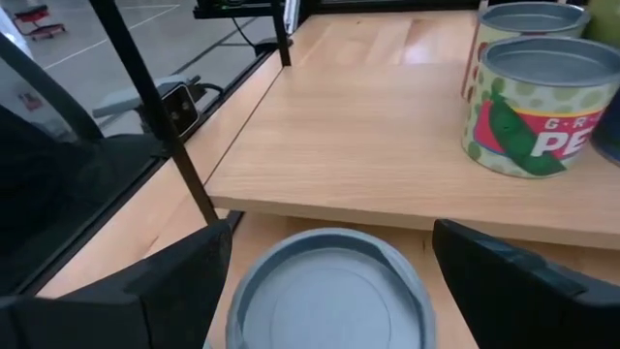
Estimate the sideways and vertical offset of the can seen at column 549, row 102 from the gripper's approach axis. 108 millimetres to the right, then 36 millimetres up
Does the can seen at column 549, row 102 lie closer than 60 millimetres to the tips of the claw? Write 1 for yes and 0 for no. 0
